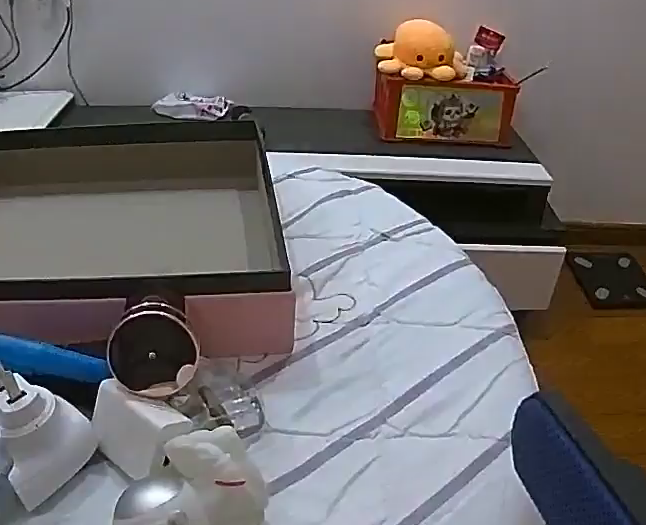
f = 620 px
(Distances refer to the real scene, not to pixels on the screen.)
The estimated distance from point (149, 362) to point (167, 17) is 4.4 feet.
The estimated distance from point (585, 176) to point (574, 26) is 1.5 feet.
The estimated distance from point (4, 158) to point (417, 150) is 3.4 feet.
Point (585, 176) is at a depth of 5.7 feet.
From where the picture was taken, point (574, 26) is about 4.9 feet away.
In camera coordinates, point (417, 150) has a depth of 4.5 feet.
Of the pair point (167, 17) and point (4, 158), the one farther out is point (167, 17).
